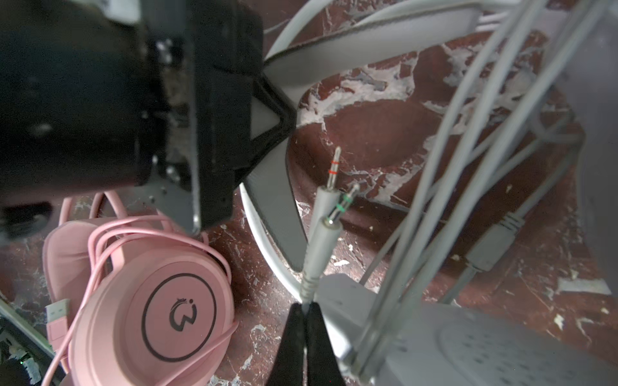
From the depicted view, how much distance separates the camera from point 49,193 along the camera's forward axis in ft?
0.210

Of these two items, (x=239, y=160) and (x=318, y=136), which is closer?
(x=239, y=160)

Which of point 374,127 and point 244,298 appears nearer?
point 374,127

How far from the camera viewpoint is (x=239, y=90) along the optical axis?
0.217ft

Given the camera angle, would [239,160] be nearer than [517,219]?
Yes

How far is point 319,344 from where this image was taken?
6.9 cm

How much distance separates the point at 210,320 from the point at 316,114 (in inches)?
6.58

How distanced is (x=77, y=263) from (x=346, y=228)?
0.281m

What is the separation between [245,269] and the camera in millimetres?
200

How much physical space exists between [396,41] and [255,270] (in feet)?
0.607

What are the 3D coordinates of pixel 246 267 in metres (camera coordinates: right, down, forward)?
(-0.052, 0.067, 0.199)

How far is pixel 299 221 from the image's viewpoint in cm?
13.8

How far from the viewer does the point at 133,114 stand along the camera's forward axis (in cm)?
6.7

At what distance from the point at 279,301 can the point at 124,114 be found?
174 mm

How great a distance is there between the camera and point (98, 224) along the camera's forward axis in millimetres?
178

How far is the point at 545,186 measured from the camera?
12.8 centimetres

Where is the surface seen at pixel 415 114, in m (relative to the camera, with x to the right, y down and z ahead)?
(0.074, -0.046, 0.143)

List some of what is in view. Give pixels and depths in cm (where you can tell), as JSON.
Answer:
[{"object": "earcups", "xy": [150, 307], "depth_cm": 14.0}, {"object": "white earcup", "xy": [501, 347]}]
